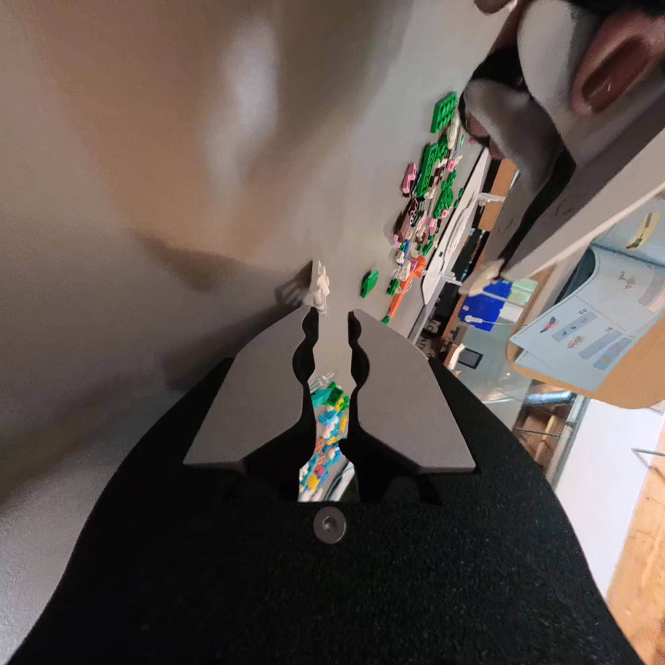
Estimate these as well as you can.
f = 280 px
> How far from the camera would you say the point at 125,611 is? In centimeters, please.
4.0 centimeters
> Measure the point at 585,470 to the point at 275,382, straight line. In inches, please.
170.8 inches
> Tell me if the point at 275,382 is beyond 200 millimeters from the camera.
No
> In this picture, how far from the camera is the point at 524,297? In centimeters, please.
405.5 centimeters
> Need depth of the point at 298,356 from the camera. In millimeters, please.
95 millimeters
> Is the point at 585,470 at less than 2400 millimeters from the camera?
No
